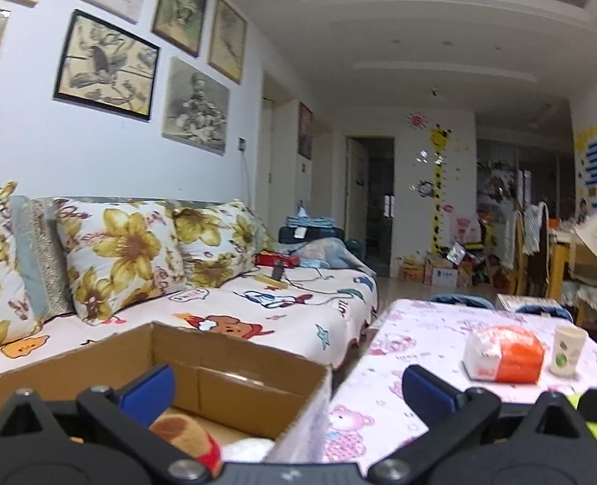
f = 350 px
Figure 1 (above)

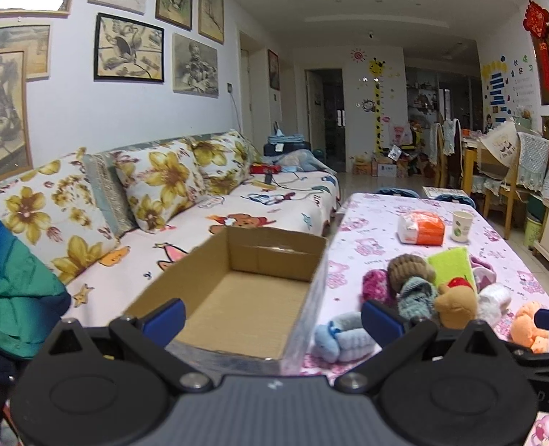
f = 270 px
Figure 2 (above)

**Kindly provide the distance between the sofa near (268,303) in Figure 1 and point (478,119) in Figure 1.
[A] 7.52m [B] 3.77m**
[B]

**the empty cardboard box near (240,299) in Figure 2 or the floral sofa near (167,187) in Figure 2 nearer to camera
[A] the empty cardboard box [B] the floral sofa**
[A]

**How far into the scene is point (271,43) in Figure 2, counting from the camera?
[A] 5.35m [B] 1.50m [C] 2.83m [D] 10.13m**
[C]

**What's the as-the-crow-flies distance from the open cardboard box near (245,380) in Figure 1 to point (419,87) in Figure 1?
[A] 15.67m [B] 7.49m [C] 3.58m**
[C]

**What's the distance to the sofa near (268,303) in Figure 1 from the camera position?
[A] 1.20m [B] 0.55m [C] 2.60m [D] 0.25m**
[A]

